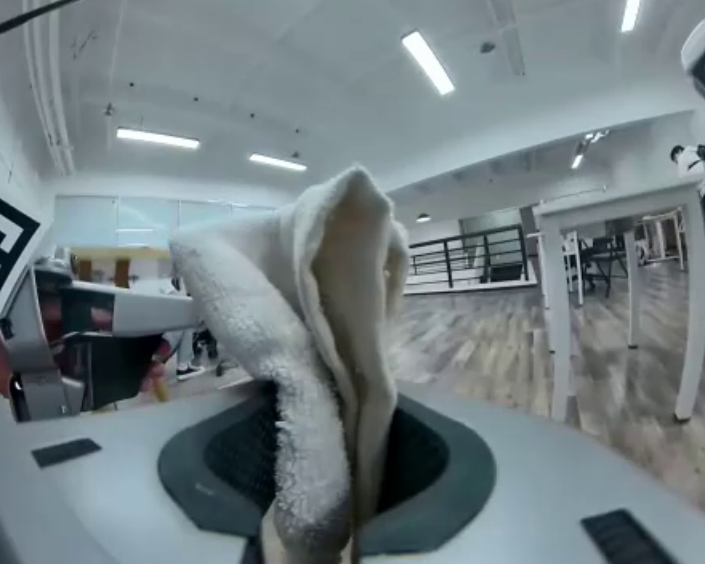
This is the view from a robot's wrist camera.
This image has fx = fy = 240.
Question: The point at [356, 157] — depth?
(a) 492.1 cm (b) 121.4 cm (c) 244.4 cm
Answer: a

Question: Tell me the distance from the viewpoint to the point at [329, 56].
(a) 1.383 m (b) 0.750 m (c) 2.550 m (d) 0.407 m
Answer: c

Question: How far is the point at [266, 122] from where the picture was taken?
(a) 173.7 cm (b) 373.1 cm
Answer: b

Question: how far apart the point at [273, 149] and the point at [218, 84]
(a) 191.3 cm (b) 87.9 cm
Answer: a

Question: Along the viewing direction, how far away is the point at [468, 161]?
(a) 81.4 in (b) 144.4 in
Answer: b

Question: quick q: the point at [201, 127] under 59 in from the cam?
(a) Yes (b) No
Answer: b

